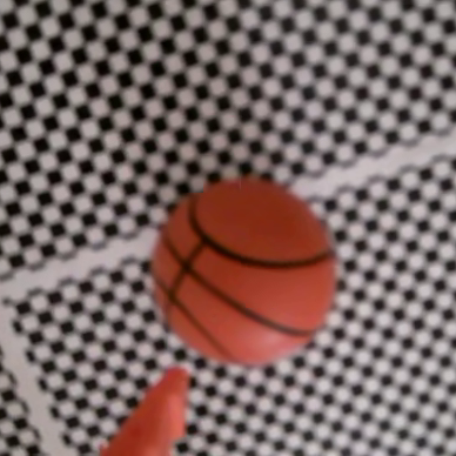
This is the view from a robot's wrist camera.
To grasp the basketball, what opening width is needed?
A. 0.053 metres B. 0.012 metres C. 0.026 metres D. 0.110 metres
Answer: A.
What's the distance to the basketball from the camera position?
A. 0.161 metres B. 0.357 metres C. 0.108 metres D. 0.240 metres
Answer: C.
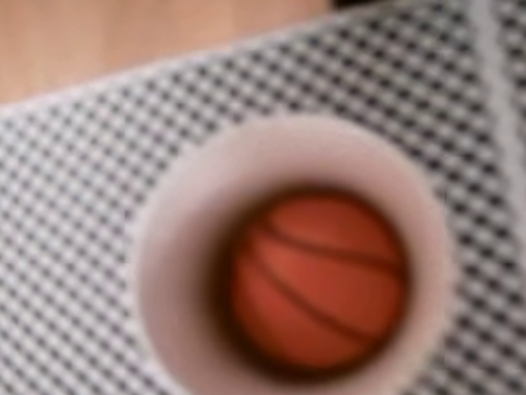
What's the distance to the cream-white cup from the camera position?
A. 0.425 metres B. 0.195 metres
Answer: B.
